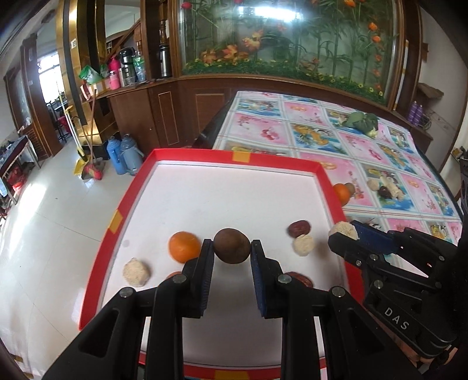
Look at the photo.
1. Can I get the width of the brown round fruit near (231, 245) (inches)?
0.9 in.
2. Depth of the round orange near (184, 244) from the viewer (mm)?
149 mm.
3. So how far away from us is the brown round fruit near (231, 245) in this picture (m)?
0.108 m.
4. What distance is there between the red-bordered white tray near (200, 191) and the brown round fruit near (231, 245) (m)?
0.133 m.
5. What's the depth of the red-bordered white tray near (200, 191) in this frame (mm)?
229 mm.
